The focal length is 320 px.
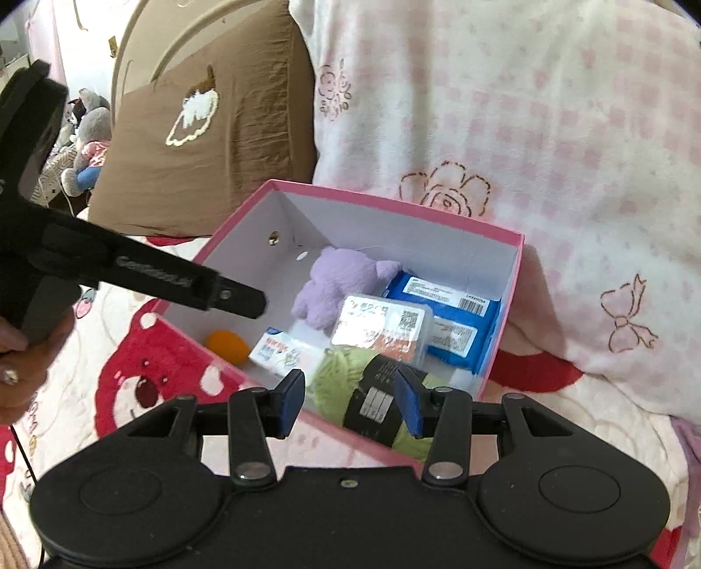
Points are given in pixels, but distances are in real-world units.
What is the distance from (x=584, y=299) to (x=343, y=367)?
0.217 m

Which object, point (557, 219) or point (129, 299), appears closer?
point (557, 219)

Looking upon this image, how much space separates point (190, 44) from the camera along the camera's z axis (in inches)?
16.79

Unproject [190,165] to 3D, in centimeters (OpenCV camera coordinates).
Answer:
(-24.1, -21.1, 42.6)

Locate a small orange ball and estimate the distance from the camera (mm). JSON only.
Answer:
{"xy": [228, 345], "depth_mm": 332}

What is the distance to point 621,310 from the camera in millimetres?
207

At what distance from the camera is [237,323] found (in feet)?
1.246

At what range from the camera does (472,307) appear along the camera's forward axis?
30.1cm

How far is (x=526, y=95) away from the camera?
19.7 cm

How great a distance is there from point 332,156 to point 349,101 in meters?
0.071

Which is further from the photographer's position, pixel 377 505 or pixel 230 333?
pixel 230 333

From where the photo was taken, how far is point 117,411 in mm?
328

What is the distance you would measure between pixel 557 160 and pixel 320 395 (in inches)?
10.88

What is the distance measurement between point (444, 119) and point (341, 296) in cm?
20.5

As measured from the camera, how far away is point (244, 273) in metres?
0.372

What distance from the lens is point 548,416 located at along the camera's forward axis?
74 millimetres

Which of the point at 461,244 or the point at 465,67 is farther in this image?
the point at 461,244

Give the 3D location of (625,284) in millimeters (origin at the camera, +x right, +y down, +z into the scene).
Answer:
(235, -16, 202)
